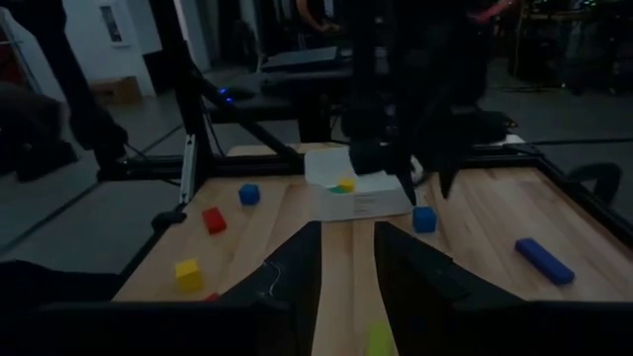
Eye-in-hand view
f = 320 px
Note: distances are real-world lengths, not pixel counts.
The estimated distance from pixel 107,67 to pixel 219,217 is 5.44 m.
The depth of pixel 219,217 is 0.57 m.
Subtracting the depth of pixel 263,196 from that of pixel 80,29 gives 3.85 m.
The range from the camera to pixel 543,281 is 0.41 m.
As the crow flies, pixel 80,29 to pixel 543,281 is 5.94 m.
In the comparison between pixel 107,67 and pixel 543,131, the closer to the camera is pixel 543,131.
